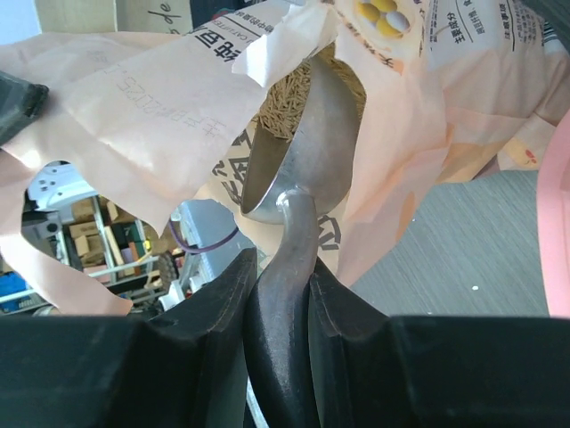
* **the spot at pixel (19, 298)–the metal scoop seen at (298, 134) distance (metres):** 4.08
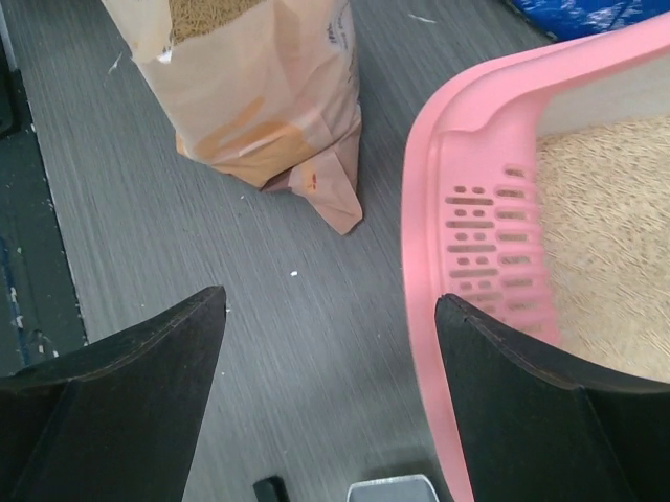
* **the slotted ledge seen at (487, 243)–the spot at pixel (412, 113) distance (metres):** 0.16
